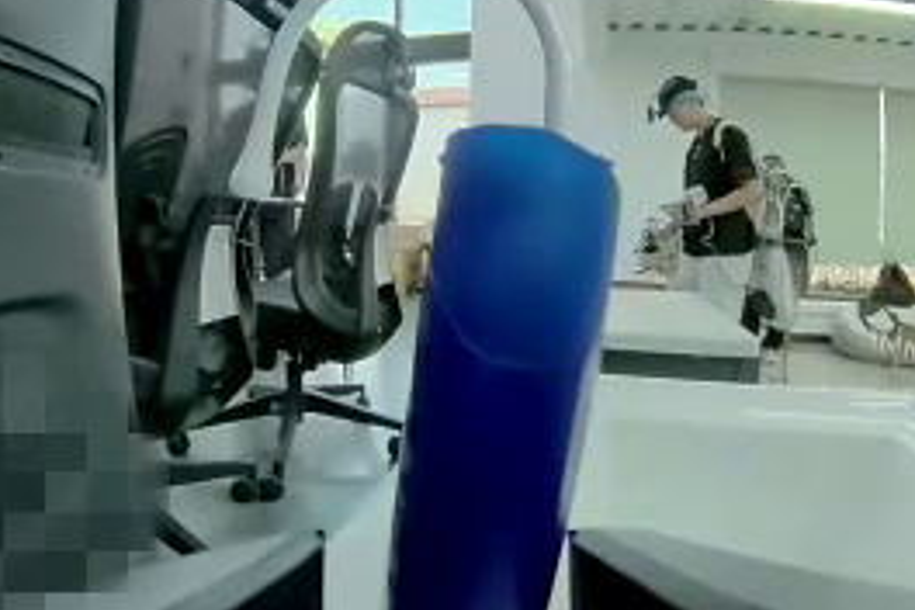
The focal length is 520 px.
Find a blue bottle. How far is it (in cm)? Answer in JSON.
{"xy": [486, 469], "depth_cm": 8.0}
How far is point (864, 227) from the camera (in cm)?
428.1
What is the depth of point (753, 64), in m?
4.366
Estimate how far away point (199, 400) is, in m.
0.786
